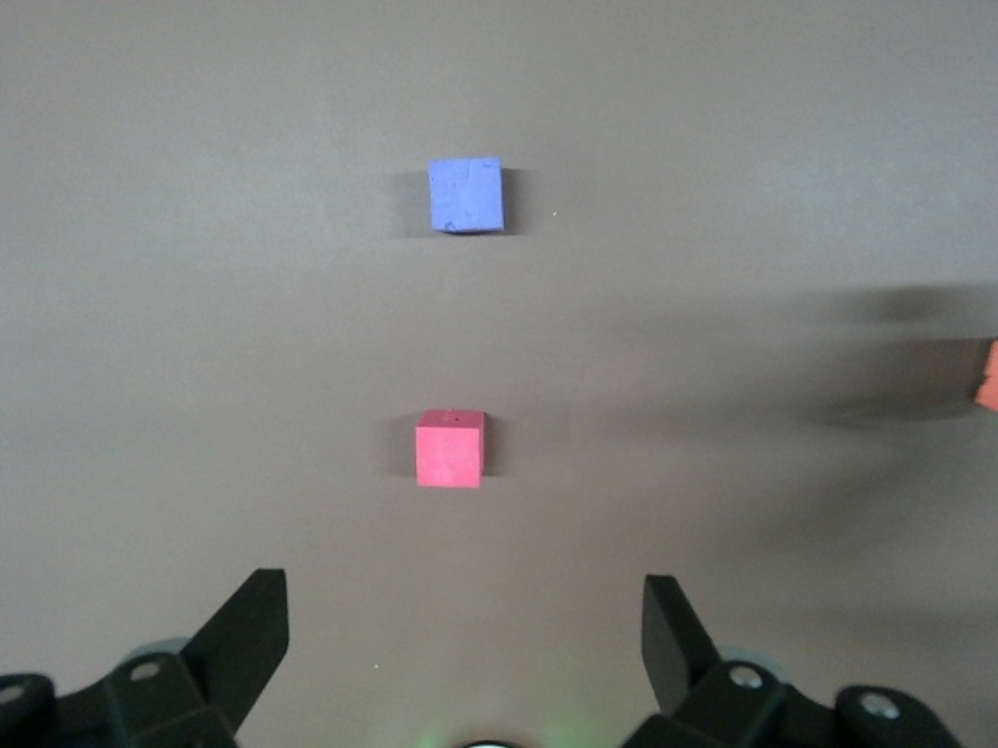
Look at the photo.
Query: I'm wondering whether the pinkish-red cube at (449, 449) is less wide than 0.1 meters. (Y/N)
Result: Y.
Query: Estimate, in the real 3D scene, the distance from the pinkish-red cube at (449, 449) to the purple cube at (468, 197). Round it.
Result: 0.23 meters.
